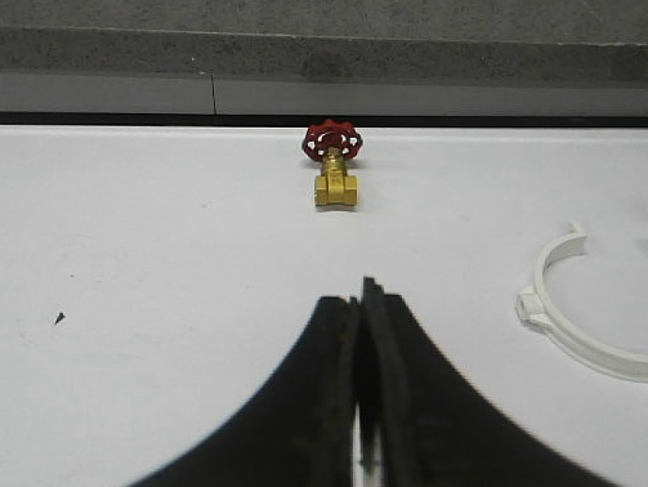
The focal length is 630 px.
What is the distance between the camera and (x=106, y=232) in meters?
0.490

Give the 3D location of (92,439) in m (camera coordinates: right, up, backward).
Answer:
(-0.127, -0.107, -0.369)

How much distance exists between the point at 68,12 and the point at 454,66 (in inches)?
13.36

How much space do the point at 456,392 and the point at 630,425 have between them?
350 mm

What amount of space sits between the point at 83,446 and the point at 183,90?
33.0 cm

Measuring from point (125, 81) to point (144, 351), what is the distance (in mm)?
274

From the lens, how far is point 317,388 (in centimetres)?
8.6

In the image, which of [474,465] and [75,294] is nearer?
[474,465]

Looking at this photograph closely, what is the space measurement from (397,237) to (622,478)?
221 mm

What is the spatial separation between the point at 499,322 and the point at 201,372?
0.654ft

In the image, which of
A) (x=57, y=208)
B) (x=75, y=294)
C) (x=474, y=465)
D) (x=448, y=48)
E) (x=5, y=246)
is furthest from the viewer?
(x=448, y=48)

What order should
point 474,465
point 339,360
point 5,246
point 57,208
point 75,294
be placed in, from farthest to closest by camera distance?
point 57,208 > point 5,246 > point 75,294 > point 339,360 > point 474,465

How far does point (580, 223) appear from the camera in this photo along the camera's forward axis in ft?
1.675

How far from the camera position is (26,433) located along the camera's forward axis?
0.371 meters

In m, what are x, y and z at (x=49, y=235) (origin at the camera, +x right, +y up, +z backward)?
(-0.204, 0.007, -0.486)

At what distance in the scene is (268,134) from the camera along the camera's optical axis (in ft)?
1.947

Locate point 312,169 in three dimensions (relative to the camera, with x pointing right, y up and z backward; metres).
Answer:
(-0.010, 0.065, -0.556)

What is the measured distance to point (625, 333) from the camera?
42.9cm

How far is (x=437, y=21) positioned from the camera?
0.563 metres

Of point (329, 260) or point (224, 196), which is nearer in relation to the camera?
point (329, 260)

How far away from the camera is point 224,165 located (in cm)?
55.5

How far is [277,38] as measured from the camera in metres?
0.535

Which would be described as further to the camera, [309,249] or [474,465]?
[309,249]
